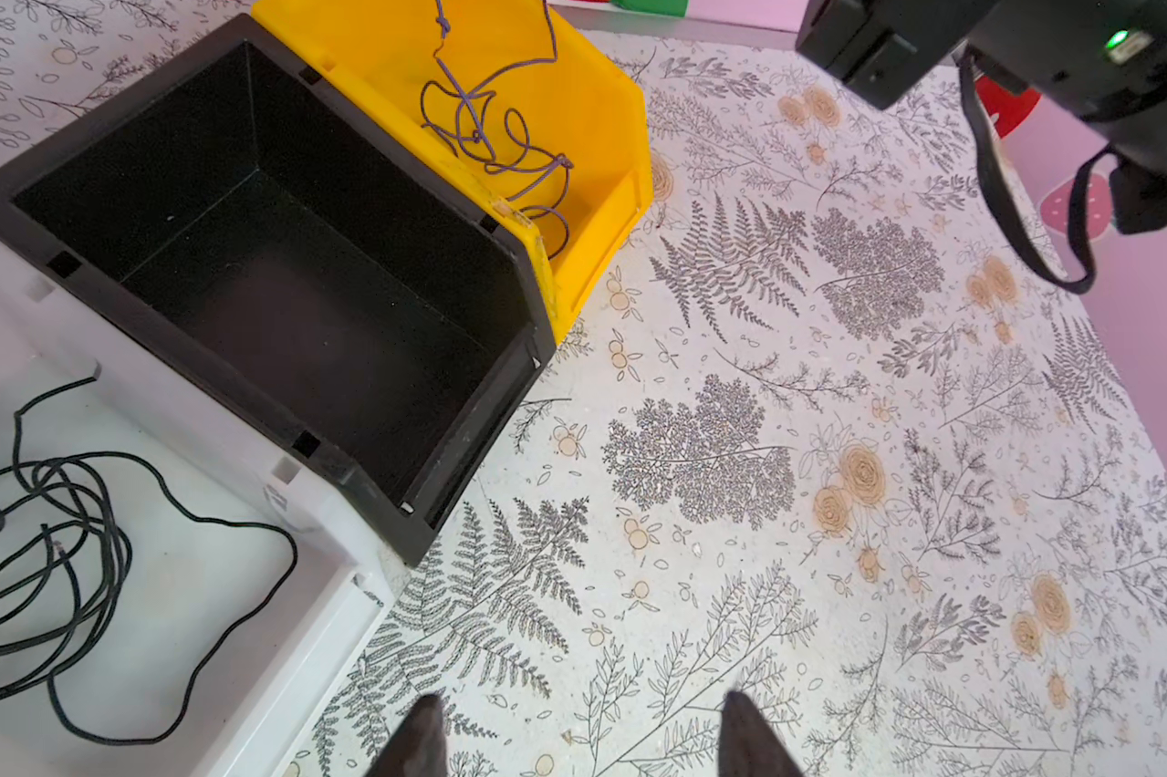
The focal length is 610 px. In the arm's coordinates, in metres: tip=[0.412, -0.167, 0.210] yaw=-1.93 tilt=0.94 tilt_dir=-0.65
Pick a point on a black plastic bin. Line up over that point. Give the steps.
Black plastic bin: at (225, 208)
Where the gripper would land: (405, 691)
Offset right in the picture ~ -0.108 m
Offset up in the picture ~ 0.198 m
Picture right, in the arm's axes = (cos(yaw), sin(yaw)) = (cos(-1.93), sin(-1.93)) = (-0.352, -0.936)
Picture up, in the arm's axes = (-sin(yaw), cos(yaw)) = (0.936, -0.352)
Move = offset right * picture right + offset up * picture up = -0.108 * (-0.352, -0.936) + 0.198 * (0.936, -0.352) = (0.223, 0.031) m
Goal = tip + move = (0.412, -0.167) + (0.223, 0.031) = (0.635, -0.136) m
Distance to move = sqrt(0.223**2 + 0.031**2) = 0.225 m
Lined up already (within 0.02 m)? 0.225 >= 0.02, so no
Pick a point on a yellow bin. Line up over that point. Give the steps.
Yellow bin: at (353, 15)
Where the gripper would land: (405, 691)
Offset right in the picture ~ -0.065 m
Offset up in the picture ~ 0.272 m
Picture right, in the arm's axes = (cos(yaw), sin(yaw)) = (cos(-1.93), sin(-1.93)) = (-0.352, -0.936)
Picture up, in the arm's axes = (-sin(yaw), cos(yaw)) = (0.936, -0.352)
Move = offset right * picture right + offset up * picture up = -0.065 * (-0.352, -0.936) + 0.272 * (0.936, -0.352) = (0.277, -0.035) m
Goal = tip + move = (0.412, -0.167) + (0.277, -0.035) = (0.689, -0.202) m
Distance to move = sqrt(0.277**2 + (-0.035)**2) = 0.279 m
Lined up already (within 0.02 m)? 0.279 >= 0.02, so no
